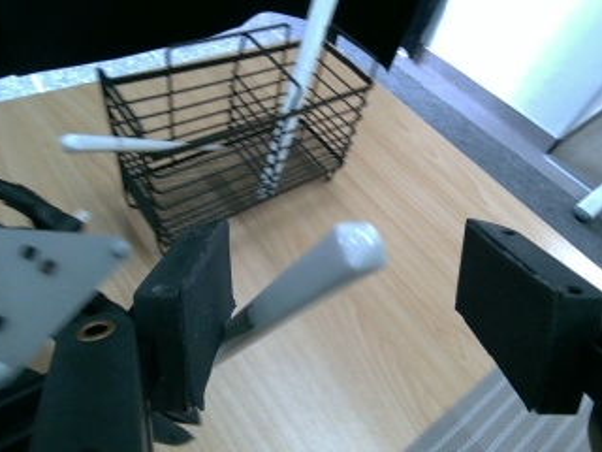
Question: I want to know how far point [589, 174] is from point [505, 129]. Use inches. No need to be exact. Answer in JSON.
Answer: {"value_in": 14}

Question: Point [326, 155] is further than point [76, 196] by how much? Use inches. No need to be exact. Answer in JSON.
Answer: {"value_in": 3}

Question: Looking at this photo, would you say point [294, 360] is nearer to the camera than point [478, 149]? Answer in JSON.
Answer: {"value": true}

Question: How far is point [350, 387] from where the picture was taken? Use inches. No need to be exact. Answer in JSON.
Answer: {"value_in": 12}

